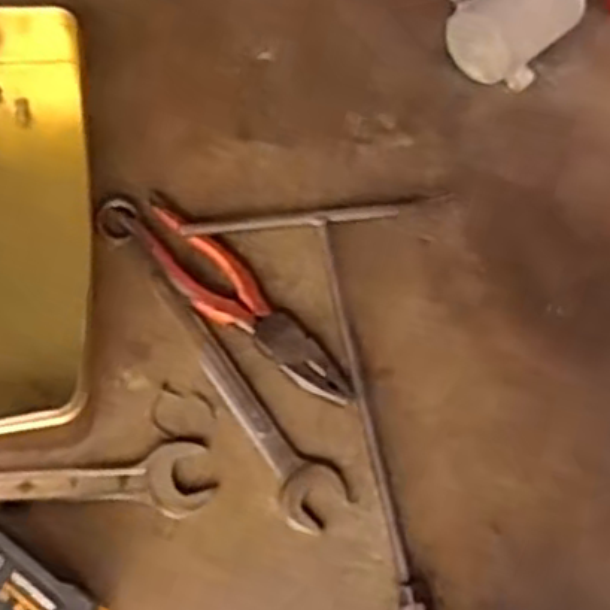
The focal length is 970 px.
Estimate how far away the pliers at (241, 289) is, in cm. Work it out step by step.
Edge pixels: (138, 201), (343, 405)
Physical span across the line of sight ≈ 19.1 cm
Apparent span = sqrt((343 - 138)^2 + (405 - 201)^2) = 289 px
Distance = focal length * physical span / apparent span = 970 * 19.1 / 289 = 64.1 cm
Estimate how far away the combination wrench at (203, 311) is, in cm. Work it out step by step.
Edge pixels: (108, 196), (322, 524)
Physical span across the line of sight ≈ 25.4 cm
Apparent span = sqrt((322 - 108)^2 + (524 - 196)^2) = 392 px
Distance = focal length * physical span / apparent span = 970 * 25.4 / 392 = 62.9 cm
